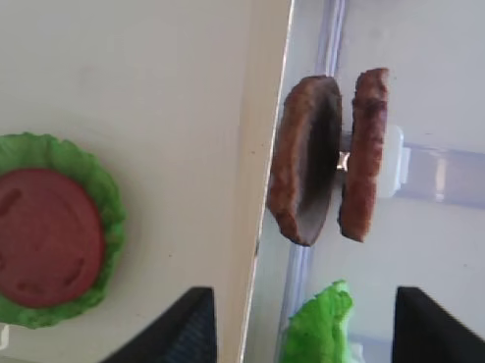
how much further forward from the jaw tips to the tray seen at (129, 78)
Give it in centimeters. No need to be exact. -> 22
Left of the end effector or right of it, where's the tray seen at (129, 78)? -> left
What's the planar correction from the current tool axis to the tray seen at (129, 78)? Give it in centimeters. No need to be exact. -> left: 11 and up: 4
